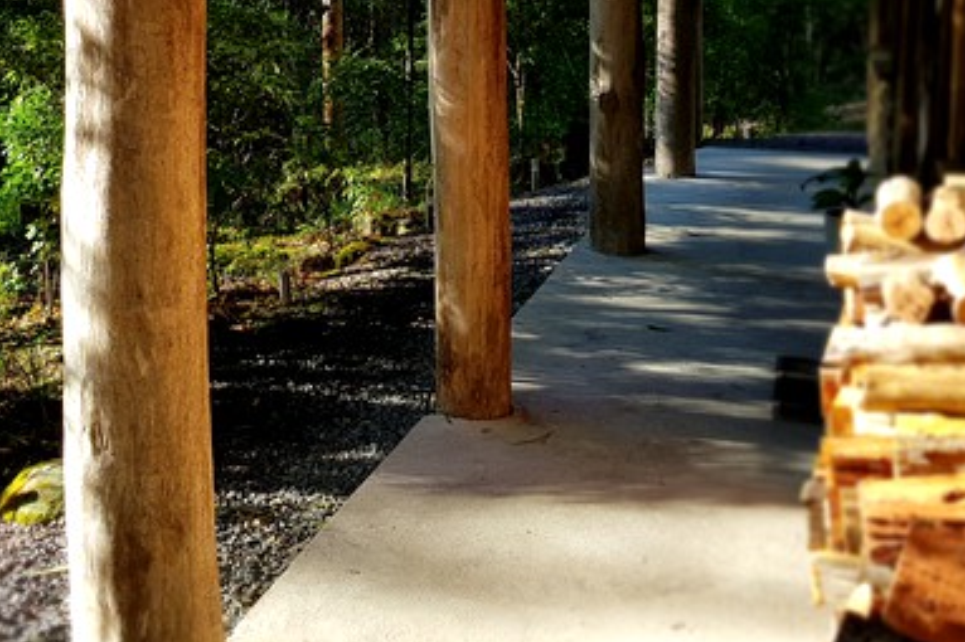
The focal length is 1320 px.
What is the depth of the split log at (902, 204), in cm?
389.8
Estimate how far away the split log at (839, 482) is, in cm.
274.0
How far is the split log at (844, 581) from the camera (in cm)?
282.4
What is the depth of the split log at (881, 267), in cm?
366.4
